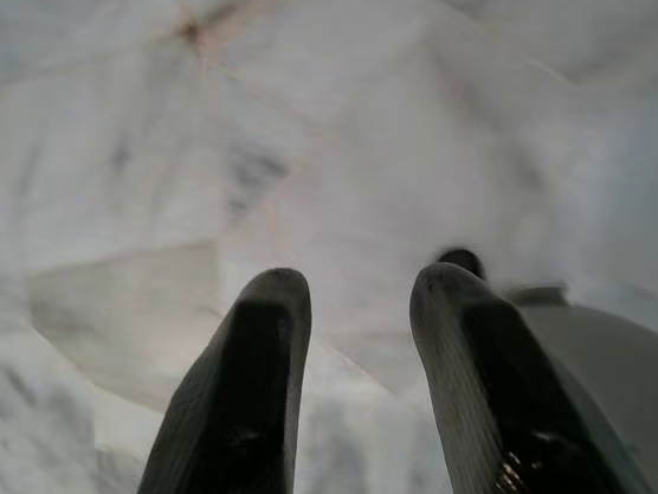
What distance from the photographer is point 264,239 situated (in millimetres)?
713

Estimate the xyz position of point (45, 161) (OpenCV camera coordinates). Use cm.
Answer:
(-49.3, -14.8, 84.6)

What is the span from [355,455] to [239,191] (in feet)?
1.363

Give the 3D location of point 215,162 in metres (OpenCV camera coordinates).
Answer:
(-0.170, -0.127, 0.738)

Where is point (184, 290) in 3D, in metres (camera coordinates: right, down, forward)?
(-0.227, 0.069, 0.765)

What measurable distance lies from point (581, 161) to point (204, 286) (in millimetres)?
554

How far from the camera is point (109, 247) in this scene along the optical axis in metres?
0.810

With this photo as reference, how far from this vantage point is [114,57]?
2.679ft

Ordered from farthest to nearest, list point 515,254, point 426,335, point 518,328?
point 515,254 → point 426,335 → point 518,328

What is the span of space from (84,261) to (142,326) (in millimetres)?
156

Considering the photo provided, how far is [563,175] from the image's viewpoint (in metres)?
0.622

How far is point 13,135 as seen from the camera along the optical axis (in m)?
0.862

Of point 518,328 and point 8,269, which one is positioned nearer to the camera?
point 518,328

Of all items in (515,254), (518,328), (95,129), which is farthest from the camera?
(95,129)

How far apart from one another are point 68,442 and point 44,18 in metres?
0.739

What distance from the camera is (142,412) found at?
0.795m

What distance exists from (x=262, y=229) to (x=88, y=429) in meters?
0.470

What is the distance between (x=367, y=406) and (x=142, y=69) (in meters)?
0.636

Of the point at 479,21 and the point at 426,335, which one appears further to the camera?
the point at 479,21

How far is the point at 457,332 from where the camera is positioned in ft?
0.239

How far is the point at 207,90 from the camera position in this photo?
747 millimetres

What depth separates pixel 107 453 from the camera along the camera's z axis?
812 millimetres

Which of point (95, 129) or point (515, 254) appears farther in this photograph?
point (95, 129)
